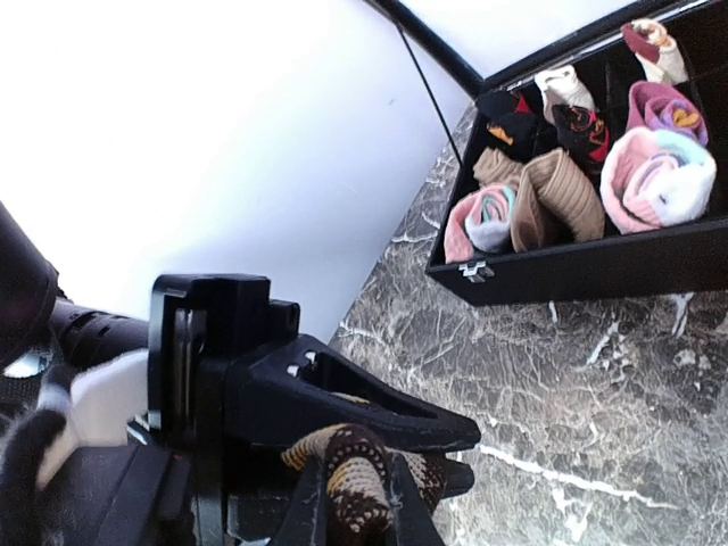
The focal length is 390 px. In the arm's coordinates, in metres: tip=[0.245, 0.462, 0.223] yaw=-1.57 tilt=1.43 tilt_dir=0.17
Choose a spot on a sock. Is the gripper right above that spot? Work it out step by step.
Sock: at (560, 85)
Spot straight below the gripper: (612, 519)
Offset right in the image: about 0.167 m (measured parallel to the ground, though from here the point appears left of the landing spot)
Offset up in the image: about 0.326 m
Image right, in the arm's axes = (cos(yaw), sin(yaw)) = (cos(-1.57), sin(-1.57)) = (0.001, -1.000)
Image up, in the arm's axes = (-sin(yaw), cos(yaw)) = (1.000, 0.001)
Move = offset right * image right + offset up * image up = 0.167 * (0.001, -1.000) + 0.326 * (1.000, 0.001) = (0.326, -0.167) m
New position = tip + move = (0.245, 0.462) + (0.326, -0.167) = (0.571, 0.295) m
Distance to move = sqrt(0.326^2 + (-0.167)^2) = 0.366 m
Lined up (within 0.02 m)? 0.366 >= 0.02, so no
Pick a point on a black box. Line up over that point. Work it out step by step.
Black box: at (680, 258)
Spot straight below the gripper: (612, 519)
Offset right in the image: about 0.123 m
Offset up in the image: about 0.109 m
Image right, in the arm's axes = (cos(yaw), sin(yaw)) = (cos(-1.57), sin(-1.57)) = (0.001, -1.000)
Image up, in the arm's axes = (-sin(yaw), cos(yaw)) = (1.000, 0.001)
Move = offset right * image right + offset up * image up = 0.123 * (0.001, -1.000) + 0.109 * (1.000, 0.001) = (0.109, -0.123) m
New position = tip + move = (0.245, 0.462) + (0.109, -0.123) = (0.354, 0.339) m
Distance to move = sqrt(0.109^2 + (-0.123)^2) = 0.164 m
Lined up already (within 0.02 m)? 0.164 >= 0.02, so no
